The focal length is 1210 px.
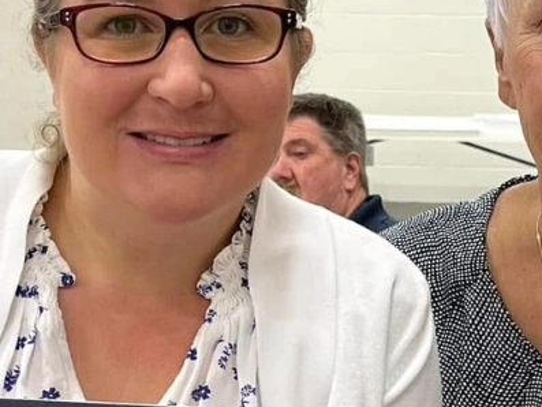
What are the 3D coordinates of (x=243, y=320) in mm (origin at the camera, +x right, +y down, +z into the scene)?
(-23, 102, 1066)

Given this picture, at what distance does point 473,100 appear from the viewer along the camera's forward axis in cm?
665

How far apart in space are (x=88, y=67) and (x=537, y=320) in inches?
22.7

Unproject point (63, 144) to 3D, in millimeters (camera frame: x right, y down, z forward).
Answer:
(-192, -55, 1164)

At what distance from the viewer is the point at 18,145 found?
736cm

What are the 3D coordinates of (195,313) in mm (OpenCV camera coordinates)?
(-67, 99, 1100)

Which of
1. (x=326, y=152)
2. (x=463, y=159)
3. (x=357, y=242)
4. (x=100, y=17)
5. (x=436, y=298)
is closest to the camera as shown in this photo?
(x=100, y=17)

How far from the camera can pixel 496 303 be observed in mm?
1277

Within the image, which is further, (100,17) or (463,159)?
(463,159)

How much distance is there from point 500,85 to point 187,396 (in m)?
0.46

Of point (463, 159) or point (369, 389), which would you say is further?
point (463, 159)

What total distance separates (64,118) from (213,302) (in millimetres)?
223

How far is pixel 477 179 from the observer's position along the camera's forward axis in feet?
22.2

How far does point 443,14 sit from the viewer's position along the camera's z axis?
21.7 ft

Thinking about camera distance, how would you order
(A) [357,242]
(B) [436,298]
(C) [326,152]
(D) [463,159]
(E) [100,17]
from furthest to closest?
1. (D) [463,159]
2. (C) [326,152]
3. (B) [436,298]
4. (A) [357,242]
5. (E) [100,17]

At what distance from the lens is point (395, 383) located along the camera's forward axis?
104cm

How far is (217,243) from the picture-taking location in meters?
1.12

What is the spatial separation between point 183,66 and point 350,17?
591 cm

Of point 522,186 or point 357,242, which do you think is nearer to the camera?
point 357,242

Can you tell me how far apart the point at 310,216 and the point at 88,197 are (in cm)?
20

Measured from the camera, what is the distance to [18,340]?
1048 millimetres

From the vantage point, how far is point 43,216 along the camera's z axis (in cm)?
113

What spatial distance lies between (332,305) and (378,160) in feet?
19.2
